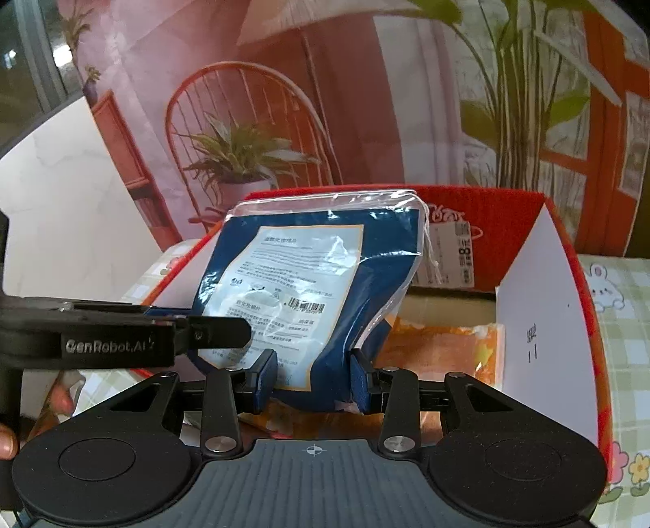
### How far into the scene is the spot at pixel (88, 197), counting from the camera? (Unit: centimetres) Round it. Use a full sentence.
The depth of the spot at pixel (88, 197) is 85 centimetres.

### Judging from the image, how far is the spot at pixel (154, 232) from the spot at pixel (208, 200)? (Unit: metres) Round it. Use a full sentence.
Going straight from the spot at pixel (154, 232) to the spot at pixel (208, 200) covers 0.38 metres.

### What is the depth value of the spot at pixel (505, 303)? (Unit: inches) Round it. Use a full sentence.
In camera coordinates, the spot at pixel (505, 303) has a depth of 9 inches.

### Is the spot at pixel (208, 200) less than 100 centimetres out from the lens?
yes

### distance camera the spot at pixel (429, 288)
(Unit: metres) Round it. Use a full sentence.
The spot at pixel (429, 288) has a depth from the camera of 0.32 metres.

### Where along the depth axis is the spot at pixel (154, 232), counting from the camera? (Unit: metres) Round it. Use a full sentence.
In camera coordinates, the spot at pixel (154, 232) has a depth of 0.94 metres.

